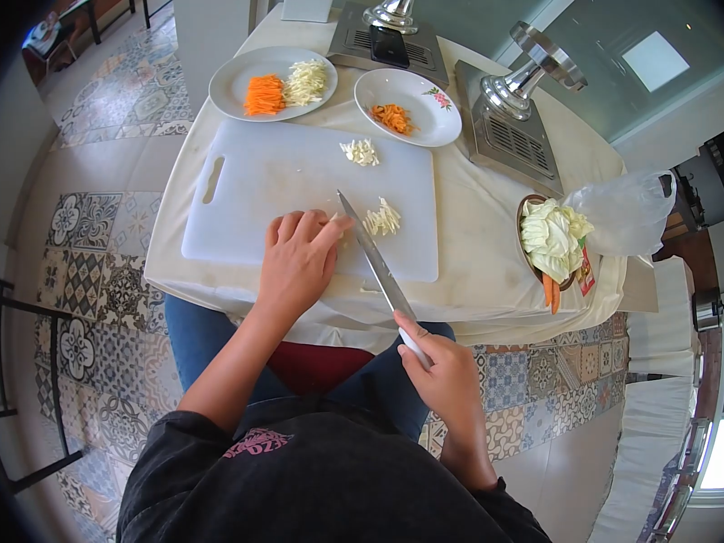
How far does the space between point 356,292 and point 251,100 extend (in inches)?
13.29

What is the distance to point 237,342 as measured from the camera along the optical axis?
293mm

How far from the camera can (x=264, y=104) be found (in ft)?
1.16

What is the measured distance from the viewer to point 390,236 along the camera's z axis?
37.6cm

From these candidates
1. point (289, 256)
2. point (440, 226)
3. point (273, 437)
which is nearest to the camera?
point (273, 437)

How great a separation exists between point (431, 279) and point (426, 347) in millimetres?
124

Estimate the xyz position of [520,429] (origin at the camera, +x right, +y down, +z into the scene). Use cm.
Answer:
(85.3, 86.2, 115.7)

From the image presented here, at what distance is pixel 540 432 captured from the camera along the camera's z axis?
3.914ft

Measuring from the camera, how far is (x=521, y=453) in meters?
1.13

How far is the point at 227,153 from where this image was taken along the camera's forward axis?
0.34m

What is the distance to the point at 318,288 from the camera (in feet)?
1.03

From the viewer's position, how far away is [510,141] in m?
0.47

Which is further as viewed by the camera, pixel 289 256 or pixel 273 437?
pixel 289 256

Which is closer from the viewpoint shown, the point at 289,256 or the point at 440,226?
the point at 289,256

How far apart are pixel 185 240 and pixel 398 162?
328 mm

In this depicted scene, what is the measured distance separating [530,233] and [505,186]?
15.1cm

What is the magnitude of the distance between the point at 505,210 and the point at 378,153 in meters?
0.26

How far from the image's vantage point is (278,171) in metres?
0.35

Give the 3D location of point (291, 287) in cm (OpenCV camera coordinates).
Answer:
(-7.7, 1.7, 29.8)

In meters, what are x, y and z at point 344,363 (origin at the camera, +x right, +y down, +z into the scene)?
(-0.044, 0.230, 0.668)

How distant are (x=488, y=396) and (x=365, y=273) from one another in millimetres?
1172

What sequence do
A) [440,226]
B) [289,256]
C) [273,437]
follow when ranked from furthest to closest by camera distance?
1. [440,226]
2. [289,256]
3. [273,437]
